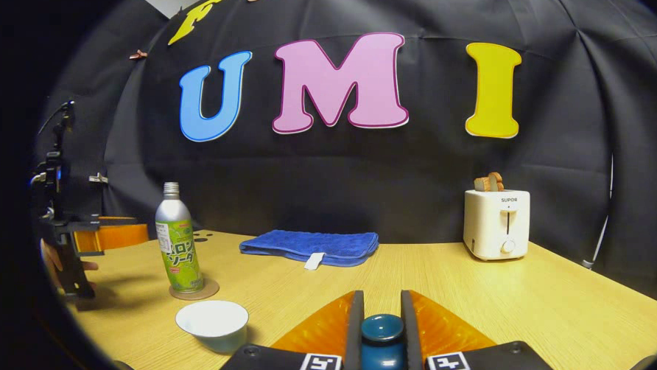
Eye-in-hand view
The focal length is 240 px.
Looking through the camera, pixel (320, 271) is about 473 millimetres away.
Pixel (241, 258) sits 572 millimetres from the camera.
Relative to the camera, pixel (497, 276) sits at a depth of 314 millimetres.
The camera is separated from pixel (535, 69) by 387 millimetres.
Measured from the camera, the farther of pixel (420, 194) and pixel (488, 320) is pixel (420, 194).
